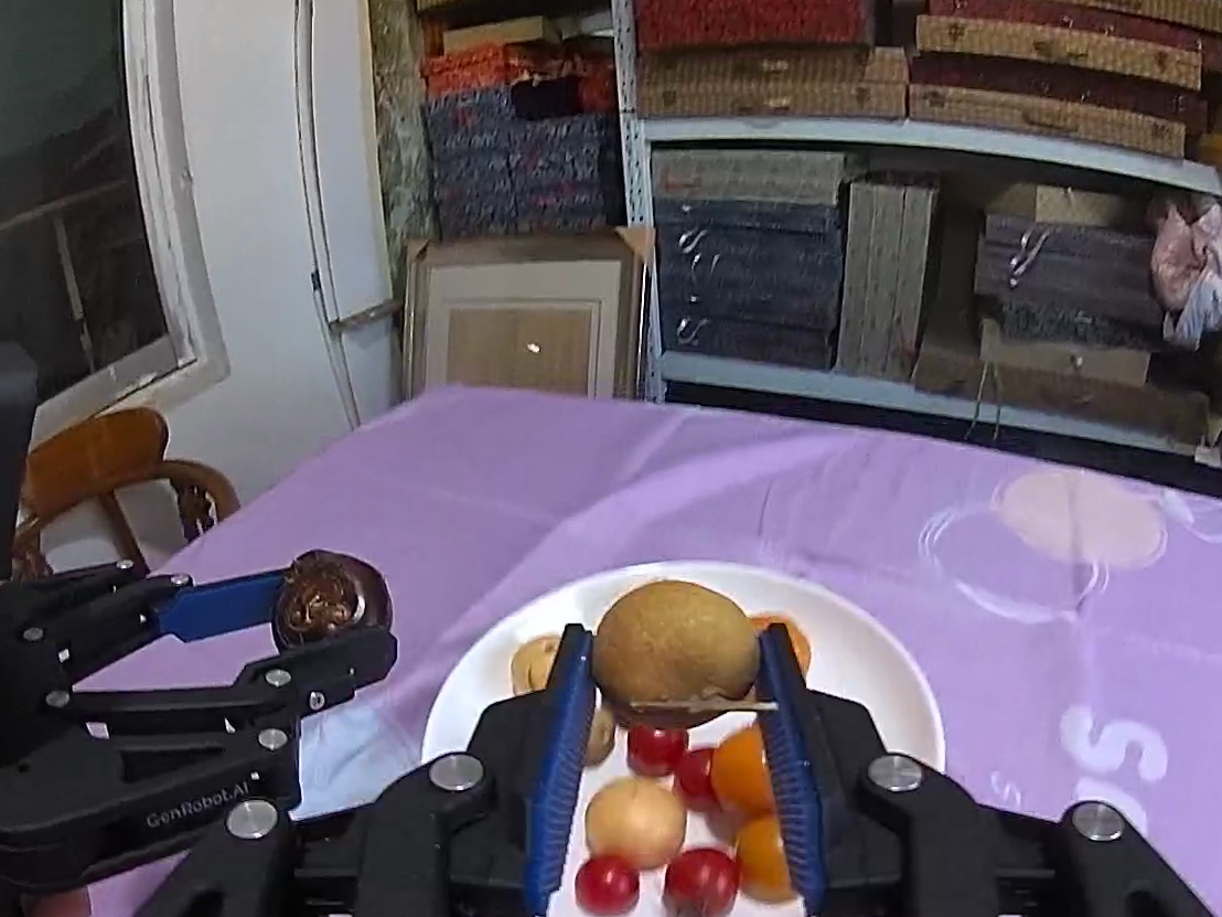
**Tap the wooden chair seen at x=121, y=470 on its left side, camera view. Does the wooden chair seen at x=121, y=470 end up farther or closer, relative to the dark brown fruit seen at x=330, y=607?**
closer

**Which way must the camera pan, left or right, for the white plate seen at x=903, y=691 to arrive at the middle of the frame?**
right

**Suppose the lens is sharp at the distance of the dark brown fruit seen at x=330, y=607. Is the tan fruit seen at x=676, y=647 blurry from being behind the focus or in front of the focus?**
in front of the focus

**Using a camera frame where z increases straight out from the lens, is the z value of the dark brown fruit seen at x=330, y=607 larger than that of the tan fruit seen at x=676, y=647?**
yes

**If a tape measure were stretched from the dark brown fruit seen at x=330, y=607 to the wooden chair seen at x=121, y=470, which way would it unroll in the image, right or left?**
left

